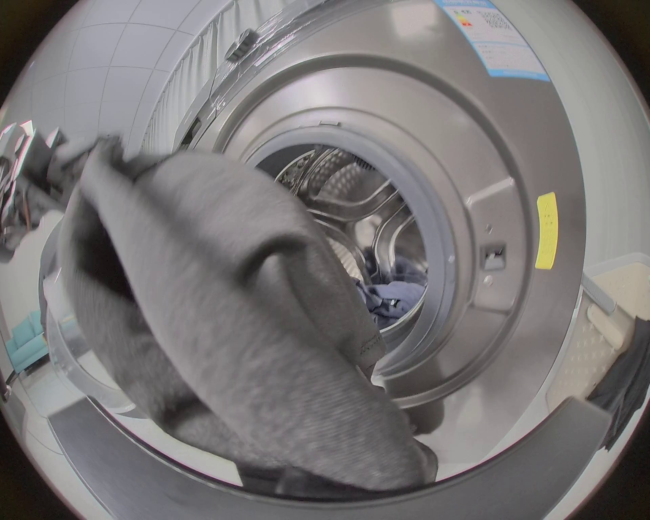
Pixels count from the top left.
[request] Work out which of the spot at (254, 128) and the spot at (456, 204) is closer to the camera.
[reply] spot at (456, 204)
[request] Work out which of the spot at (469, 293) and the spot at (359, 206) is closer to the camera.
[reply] spot at (469, 293)
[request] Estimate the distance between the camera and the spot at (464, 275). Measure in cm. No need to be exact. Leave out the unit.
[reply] 12
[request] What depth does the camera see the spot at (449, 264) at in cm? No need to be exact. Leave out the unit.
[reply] 12
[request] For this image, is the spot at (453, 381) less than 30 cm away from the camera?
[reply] yes
